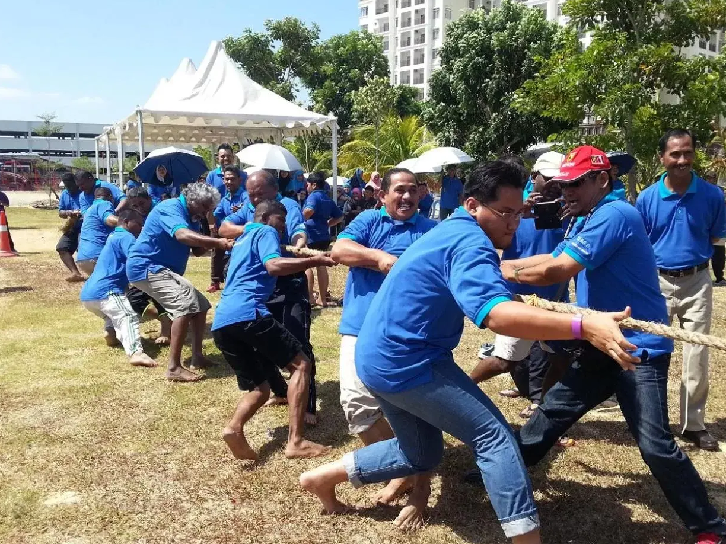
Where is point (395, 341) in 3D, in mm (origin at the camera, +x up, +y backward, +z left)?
(-313, -2980, -147)

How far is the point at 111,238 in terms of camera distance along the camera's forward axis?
7199 millimetres

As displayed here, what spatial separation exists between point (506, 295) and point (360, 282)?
158 cm

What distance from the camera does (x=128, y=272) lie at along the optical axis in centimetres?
646

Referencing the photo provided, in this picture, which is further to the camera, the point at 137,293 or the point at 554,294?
the point at 137,293

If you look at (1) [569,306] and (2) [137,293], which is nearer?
(1) [569,306]

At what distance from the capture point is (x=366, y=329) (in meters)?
3.18

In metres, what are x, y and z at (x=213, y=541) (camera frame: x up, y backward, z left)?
(-1.40, -3.44, 0.78)

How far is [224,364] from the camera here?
6731 mm

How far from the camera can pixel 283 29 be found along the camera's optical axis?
129 ft

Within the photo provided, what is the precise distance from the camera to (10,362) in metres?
6.86

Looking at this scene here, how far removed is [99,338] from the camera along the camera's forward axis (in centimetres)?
786

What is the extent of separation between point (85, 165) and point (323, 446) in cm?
5074

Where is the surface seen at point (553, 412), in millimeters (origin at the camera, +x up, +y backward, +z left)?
(-761, -3547, -1032)

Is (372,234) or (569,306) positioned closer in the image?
(569,306)

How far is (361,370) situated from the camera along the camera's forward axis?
124 inches

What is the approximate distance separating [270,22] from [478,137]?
2019cm

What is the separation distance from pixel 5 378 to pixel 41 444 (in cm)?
190

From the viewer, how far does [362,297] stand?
158 inches

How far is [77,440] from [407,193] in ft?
9.80

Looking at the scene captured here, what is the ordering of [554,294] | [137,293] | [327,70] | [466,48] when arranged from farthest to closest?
1. [327,70]
2. [466,48]
3. [137,293]
4. [554,294]

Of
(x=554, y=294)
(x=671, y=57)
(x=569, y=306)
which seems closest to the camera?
(x=569, y=306)

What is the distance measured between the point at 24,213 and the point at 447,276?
1195 inches
